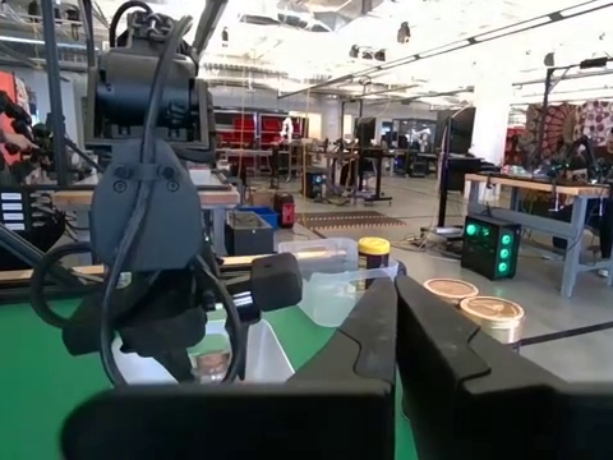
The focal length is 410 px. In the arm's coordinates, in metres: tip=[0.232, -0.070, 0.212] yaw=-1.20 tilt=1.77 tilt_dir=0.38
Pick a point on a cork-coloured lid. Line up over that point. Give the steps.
Cork-coloured lid: pixel (448, 288)
Spot straight below the gripper: below the picture
Gap right in the picture: about 0.105 m
Gap up in the picture: about 0.329 m
Picture right, in the arm's axes = (cos(yaw), sin(yaw)) = (cos(-1.20), sin(-1.20)) = (0.362, -0.932)
Picture up, in the arm's axes = (-sin(yaw), cos(yaw)) = (0.932, 0.362)
Move = gap right * picture right + gap up * picture up = 0.105 * (0.362, -0.932) + 0.329 * (0.932, 0.362) = (0.345, 0.021) m
New position = tip + move = (0.232, -0.070) + (0.345, 0.021) = (0.577, -0.049) m
Distance to move = sqrt(0.345^2 + 0.021^2) = 0.346 m
Lined up before the move (within 0.02 m)? 0.346 >= 0.02, so no
